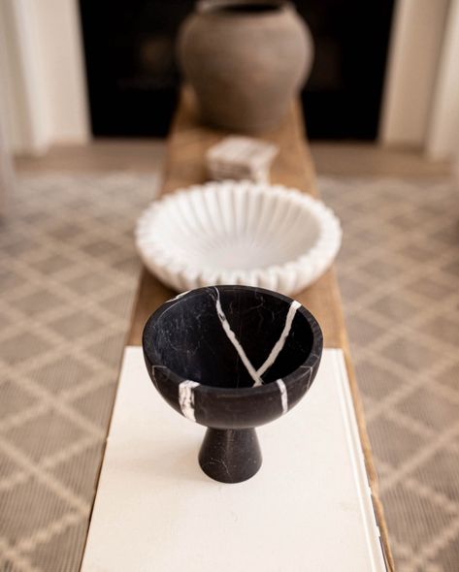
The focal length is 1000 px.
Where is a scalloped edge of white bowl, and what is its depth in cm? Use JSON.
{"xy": [253, 276], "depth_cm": 114.9}
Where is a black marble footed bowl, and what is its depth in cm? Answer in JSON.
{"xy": [232, 365], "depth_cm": 98.4}
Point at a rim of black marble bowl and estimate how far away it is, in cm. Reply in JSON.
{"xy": [237, 391], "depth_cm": 84.7}
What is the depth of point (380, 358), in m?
1.61
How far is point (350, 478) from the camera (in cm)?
95.9
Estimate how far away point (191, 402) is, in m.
0.85
